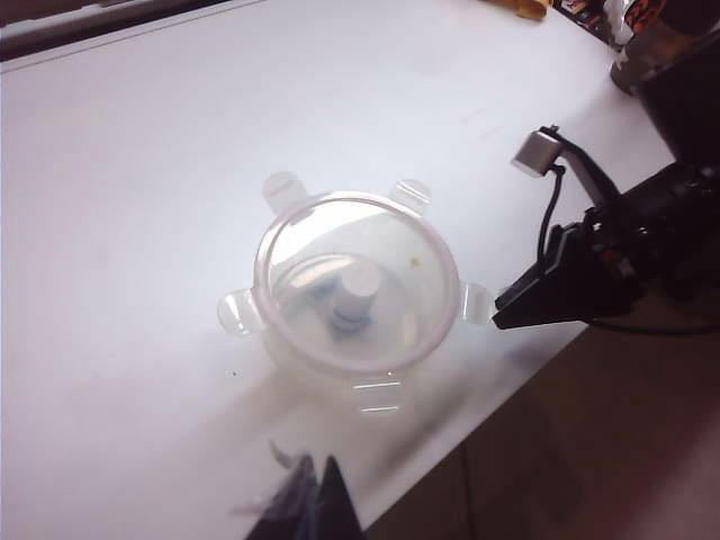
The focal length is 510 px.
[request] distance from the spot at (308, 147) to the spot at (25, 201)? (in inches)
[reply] Around 10.4in.
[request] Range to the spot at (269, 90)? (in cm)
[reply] Approximately 57.4cm.
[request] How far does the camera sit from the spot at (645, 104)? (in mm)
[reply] The depth is 330mm.
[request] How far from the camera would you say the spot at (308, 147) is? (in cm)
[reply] Its depth is about 54.5cm.
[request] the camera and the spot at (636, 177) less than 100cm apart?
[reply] Yes
